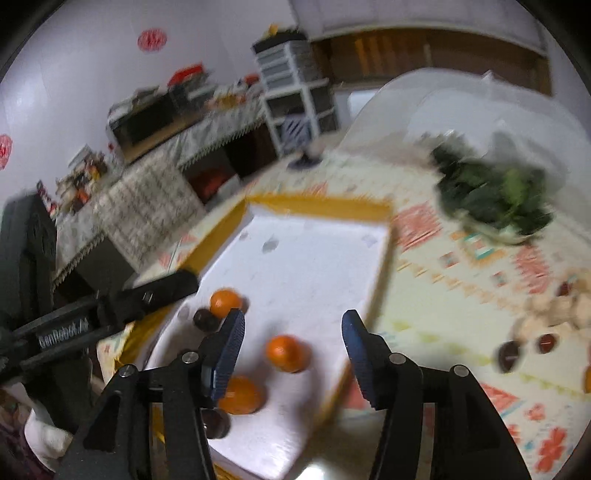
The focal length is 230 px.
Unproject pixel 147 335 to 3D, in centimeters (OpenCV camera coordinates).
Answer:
(-17.6, 9.9, 22.5)

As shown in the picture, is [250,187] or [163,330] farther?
[250,187]

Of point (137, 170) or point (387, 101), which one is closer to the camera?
point (387, 101)

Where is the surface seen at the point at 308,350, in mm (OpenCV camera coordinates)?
(15, 84, 186)

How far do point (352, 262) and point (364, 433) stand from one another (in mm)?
173

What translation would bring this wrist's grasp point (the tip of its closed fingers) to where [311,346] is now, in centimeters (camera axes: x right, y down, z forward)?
(1.6, 4.4, 6.0)

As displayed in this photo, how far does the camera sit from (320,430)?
13.5 centimetres

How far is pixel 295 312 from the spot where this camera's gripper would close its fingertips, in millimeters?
92

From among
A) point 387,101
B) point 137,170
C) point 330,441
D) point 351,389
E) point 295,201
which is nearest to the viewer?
point 330,441

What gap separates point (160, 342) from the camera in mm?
231

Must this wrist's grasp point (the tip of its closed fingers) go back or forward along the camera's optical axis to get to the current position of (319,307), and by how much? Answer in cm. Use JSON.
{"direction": "forward", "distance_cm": 8.6}

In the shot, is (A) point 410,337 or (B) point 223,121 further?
(B) point 223,121

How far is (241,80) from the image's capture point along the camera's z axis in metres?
1.342

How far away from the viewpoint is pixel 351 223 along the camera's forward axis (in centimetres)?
28.2

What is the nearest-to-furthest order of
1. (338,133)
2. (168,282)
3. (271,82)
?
(168,282) < (338,133) < (271,82)

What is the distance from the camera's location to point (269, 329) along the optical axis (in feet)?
0.697

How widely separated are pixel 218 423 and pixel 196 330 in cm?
11.6

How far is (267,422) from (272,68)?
159.1 cm

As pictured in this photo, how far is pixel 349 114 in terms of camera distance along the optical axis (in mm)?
1268

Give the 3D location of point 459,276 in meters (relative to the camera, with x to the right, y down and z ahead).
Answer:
(0.177, 0.022, 0.190)

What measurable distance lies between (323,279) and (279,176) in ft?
0.989

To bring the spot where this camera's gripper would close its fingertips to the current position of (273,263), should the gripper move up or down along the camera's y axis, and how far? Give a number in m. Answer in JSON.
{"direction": "up", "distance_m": 0.026}

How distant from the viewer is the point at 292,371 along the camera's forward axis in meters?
0.165

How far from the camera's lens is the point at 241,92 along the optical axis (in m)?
1.244

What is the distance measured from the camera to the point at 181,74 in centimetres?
102.9

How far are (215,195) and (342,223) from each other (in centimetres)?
126.8

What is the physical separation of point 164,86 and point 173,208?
1.193 metres
